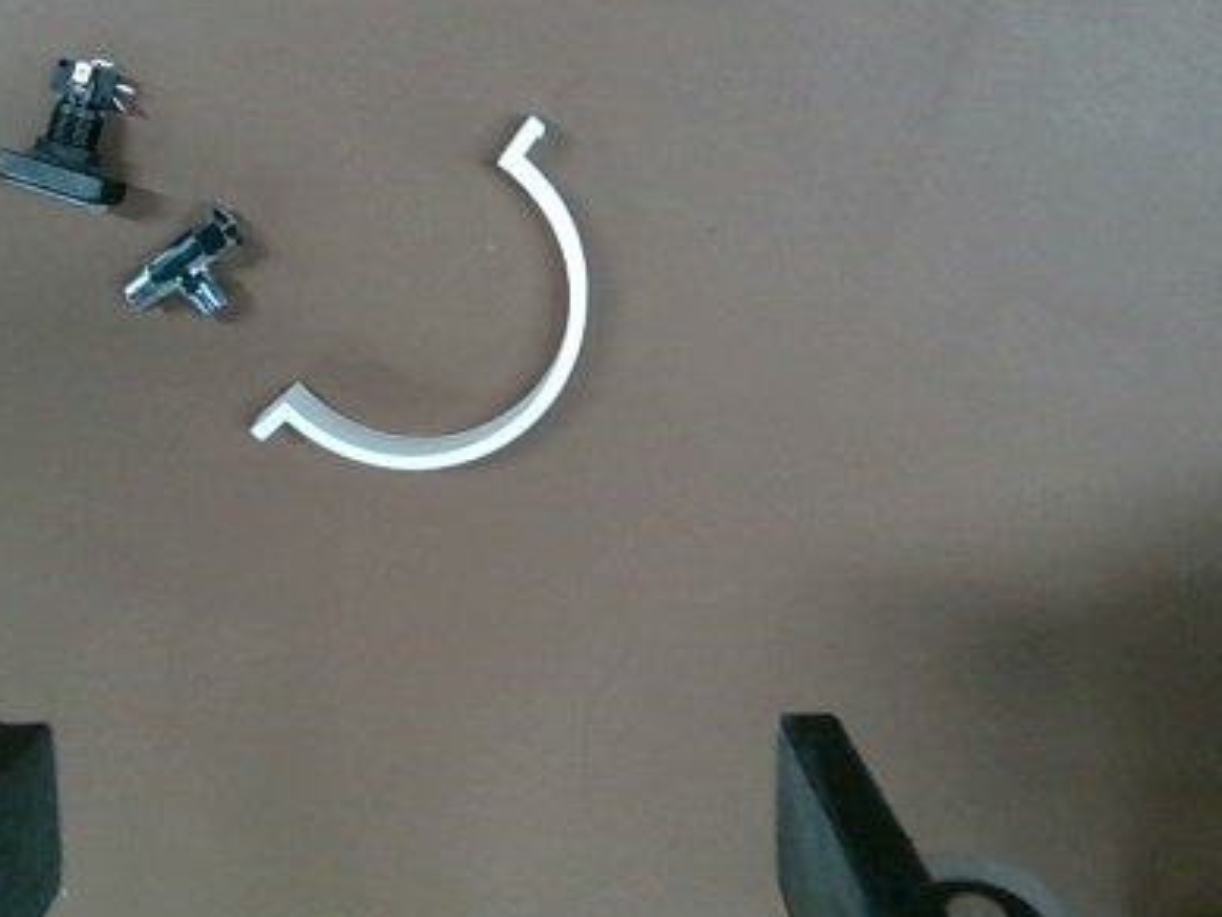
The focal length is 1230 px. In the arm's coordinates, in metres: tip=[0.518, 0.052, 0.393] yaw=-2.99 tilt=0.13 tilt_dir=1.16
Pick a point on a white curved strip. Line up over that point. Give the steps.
White curved strip: at (297, 411)
Going straight down, the gripper lands at: (540, 246)
Gap right in the picture: about -0.112 m
Gap up in the picture: about -0.072 m
Picture right, in the arm's axes = (cos(yaw), sin(yaw)) = (cos(-2.99), sin(-2.99)) = (-0.989, -0.151)
Picture up, in the arm's axes = (-sin(yaw), cos(yaw)) = (0.151, -0.989)
Move = gap right * picture right + gap up * picture up = -0.112 * (-0.989, -0.151) + (-0.072) * (0.151, -0.989) = (0.100, 0.088) m
Target = tip + move = (0.518, 0.052) + (0.100, 0.088) = (0.618, 0.140) m
Distance to move = sqrt(0.100^2 + 0.088^2) = 0.133 m
Already lined up (within 0.02 m)? 0.133 >= 0.02, so no
